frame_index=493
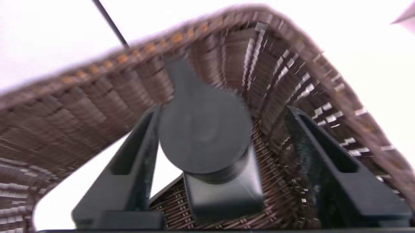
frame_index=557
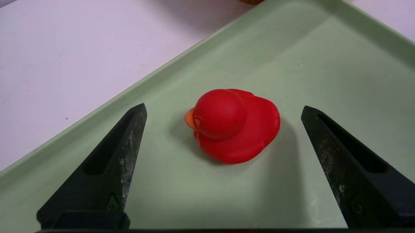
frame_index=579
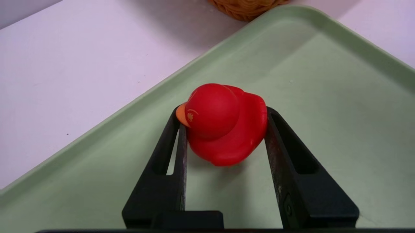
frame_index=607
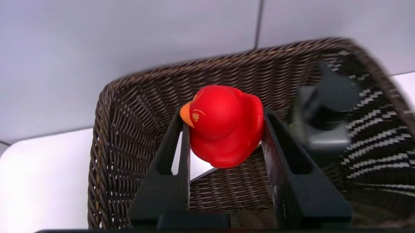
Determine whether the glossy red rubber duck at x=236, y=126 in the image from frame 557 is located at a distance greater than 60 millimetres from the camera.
Yes.

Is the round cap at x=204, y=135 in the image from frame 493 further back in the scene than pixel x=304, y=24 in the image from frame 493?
No.

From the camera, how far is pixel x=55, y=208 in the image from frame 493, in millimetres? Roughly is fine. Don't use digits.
One hundred seventy-nine millimetres.

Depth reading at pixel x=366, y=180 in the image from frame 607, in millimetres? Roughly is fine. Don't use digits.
Two hundred twenty-five millimetres.

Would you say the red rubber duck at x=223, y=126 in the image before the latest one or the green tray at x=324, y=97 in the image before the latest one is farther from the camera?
The green tray.

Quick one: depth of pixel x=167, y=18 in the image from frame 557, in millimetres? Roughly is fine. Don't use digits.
One hundred eighty-five millimetres.

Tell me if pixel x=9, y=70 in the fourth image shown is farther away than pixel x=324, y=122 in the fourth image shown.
Yes.

